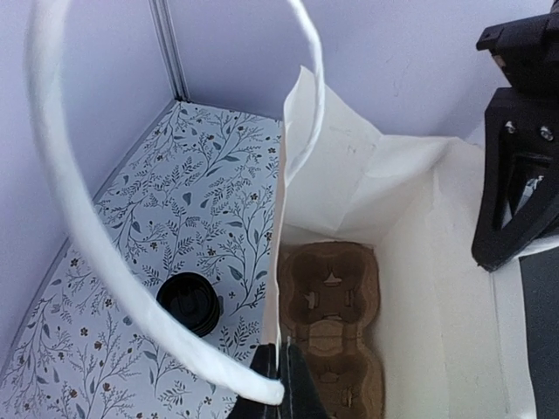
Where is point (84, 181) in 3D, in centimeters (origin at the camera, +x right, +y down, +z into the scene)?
(-41.5, -5.2, 54.9)

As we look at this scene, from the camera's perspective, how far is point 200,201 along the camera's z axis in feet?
1.877

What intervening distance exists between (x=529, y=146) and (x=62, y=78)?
2.091 feet

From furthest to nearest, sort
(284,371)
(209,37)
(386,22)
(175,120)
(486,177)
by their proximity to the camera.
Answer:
(175,120)
(209,37)
(386,22)
(486,177)
(284,371)

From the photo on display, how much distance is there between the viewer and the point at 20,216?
404mm

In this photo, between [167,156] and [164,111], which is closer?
[167,156]

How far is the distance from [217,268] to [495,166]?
0.451 meters

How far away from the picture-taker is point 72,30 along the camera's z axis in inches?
15.41

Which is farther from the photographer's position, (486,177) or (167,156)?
(167,156)

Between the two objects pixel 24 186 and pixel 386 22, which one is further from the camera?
pixel 386 22

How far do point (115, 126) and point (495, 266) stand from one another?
712 millimetres

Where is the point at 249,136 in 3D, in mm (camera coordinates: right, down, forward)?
(-63, -158, 670)

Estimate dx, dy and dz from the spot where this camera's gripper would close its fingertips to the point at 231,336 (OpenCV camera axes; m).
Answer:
(-0.072, 0.154, 0.339)

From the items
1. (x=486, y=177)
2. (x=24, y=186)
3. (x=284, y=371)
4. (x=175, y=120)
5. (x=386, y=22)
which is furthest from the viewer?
(x=175, y=120)

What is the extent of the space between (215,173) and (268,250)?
0.680 feet

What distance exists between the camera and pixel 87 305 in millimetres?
448

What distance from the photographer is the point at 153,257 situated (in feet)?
1.659

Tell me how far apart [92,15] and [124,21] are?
3.69 inches

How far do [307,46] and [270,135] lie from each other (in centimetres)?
21.9

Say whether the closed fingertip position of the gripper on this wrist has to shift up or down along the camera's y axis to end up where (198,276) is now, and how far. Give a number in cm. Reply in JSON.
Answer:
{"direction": "down", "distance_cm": 5.2}

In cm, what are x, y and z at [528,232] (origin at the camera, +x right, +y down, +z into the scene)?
(10.0, 1.1, 8.9)

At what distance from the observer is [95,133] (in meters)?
0.545

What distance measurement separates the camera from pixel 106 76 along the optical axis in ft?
1.705

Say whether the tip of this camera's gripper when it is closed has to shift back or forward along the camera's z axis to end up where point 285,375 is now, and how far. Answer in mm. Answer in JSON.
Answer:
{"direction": "back", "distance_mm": 22}

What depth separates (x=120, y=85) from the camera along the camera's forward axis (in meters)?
0.572

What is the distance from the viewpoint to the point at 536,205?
0.088m

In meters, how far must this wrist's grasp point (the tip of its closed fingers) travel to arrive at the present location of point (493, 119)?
0.144
